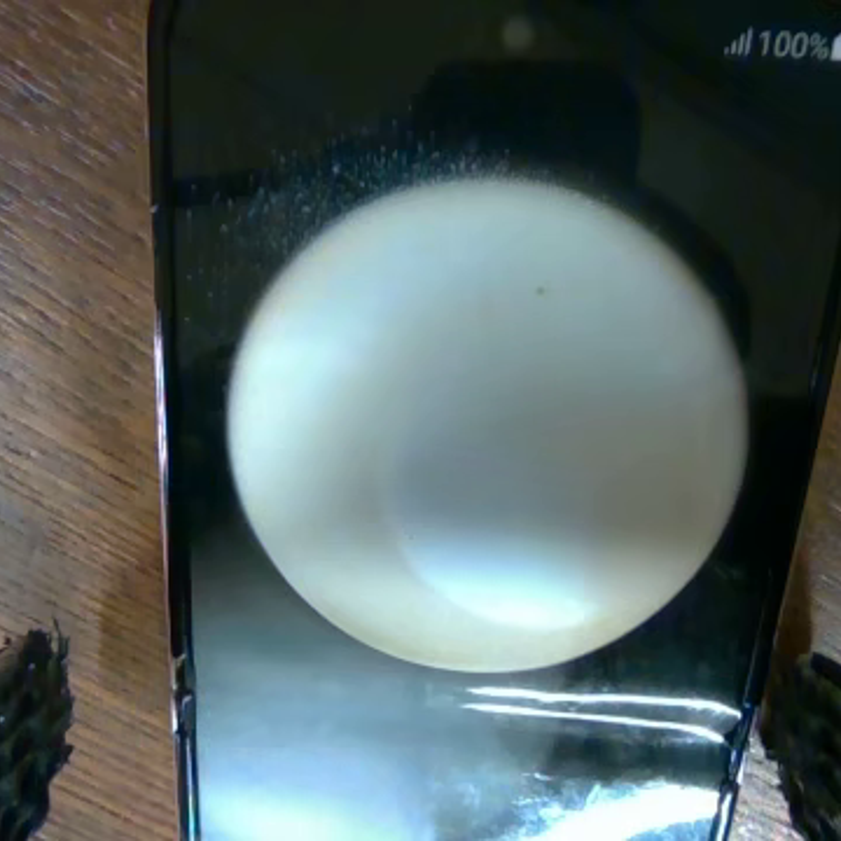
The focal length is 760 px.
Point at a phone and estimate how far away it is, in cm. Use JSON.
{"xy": [697, 108], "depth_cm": 8.0}
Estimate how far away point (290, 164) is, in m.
0.083
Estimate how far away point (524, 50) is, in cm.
7.9
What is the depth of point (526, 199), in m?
0.081
